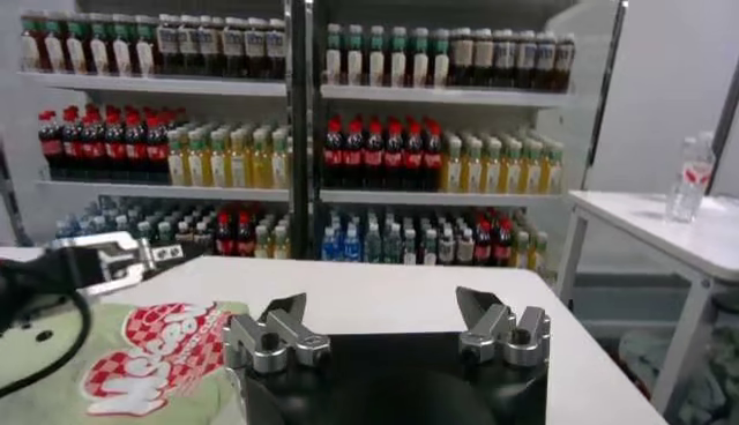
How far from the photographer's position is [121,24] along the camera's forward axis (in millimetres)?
1254

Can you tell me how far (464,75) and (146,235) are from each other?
50.83 inches

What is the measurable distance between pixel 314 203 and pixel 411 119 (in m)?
0.524

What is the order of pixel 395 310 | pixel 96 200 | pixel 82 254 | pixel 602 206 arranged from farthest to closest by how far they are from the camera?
pixel 96 200
pixel 602 206
pixel 395 310
pixel 82 254

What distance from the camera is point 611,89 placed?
186.2 centimetres

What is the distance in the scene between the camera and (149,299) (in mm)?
534

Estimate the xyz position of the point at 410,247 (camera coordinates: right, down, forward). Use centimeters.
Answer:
(13.6, 11.3, 142.9)

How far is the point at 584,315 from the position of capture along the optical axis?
6.597ft

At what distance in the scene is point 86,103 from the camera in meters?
1.582

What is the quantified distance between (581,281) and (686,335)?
1.600 m

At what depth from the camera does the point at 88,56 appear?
4.212ft

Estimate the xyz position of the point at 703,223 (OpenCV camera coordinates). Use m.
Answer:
(0.854, 0.016, 0.982)

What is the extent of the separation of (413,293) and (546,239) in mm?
1050

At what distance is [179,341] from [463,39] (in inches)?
49.93

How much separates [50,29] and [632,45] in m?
2.369

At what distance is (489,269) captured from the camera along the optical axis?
667 millimetres

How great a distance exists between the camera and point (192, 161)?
1.348 metres

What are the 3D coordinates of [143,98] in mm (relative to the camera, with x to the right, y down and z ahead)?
(-941, -484, 1553)

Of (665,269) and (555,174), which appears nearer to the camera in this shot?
(555,174)

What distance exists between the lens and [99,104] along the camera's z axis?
5.167ft

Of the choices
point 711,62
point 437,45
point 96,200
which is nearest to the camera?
point 437,45

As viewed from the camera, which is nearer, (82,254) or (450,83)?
(82,254)
